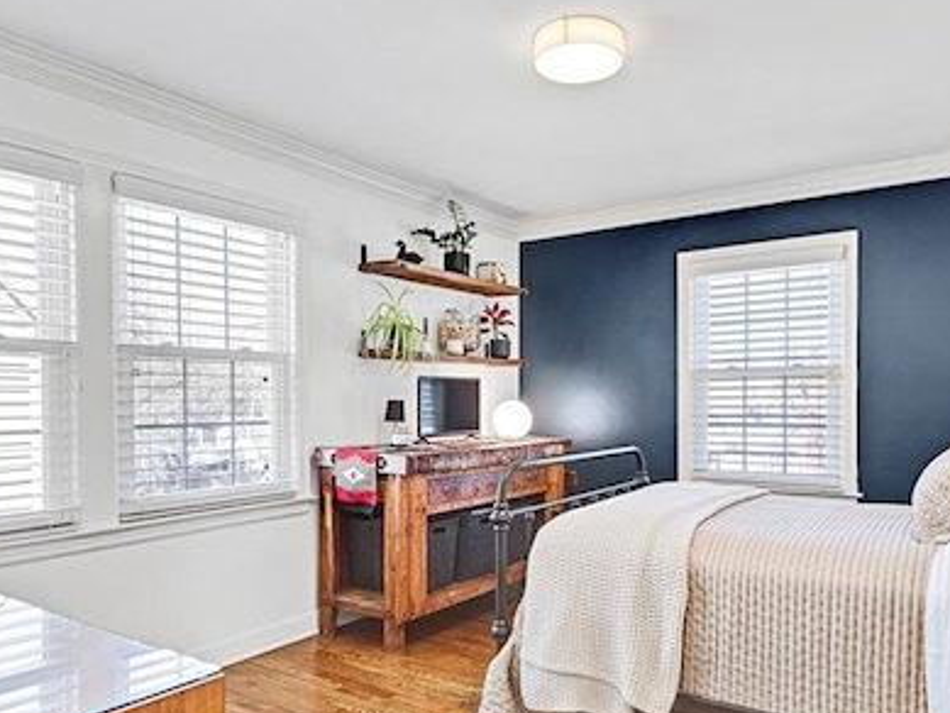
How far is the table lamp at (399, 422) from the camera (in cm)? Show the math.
Edge pixels: (393, 398), (402, 446)
Actual span: about 27.2 cm
Span in pixels = sqrt((402 - 393)^2 + (446 - 398)^2) = 49 px
Focal length: about 750 px
Distance from the camera = focal length * actual span / span in pixels = 750 * 27.2 / 49 = 416.3 cm
